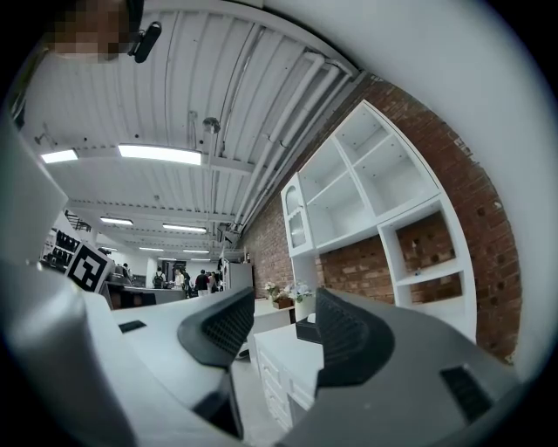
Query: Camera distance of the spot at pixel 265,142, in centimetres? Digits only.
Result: 168.5
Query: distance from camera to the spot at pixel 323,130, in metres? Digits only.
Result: 1.183
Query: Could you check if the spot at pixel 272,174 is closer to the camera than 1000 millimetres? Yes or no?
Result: No
